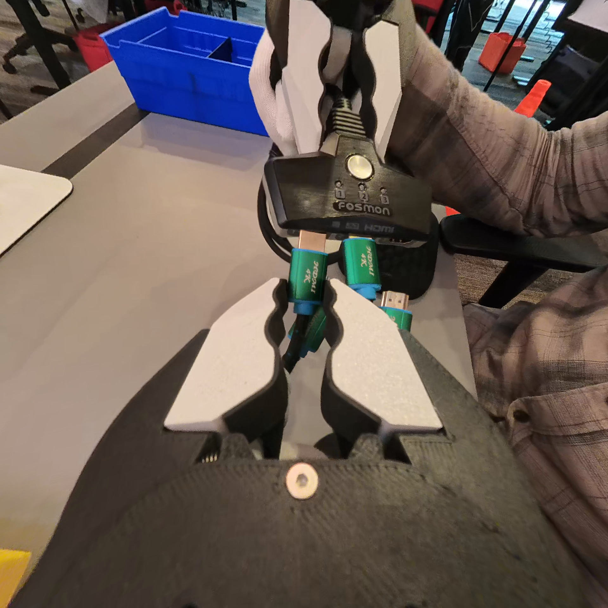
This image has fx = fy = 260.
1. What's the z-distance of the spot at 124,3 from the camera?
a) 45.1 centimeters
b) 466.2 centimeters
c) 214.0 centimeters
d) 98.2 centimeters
c) 214.0 centimeters
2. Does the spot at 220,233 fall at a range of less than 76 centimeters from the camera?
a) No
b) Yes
b) Yes
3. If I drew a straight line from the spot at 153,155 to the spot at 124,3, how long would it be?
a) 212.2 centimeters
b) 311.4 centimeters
b) 311.4 centimeters
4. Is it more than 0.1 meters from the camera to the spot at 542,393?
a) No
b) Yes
b) Yes
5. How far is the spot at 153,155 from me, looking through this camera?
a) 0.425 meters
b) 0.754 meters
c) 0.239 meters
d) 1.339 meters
a) 0.425 meters
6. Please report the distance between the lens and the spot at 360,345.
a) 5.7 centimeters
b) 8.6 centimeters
b) 8.6 centimeters
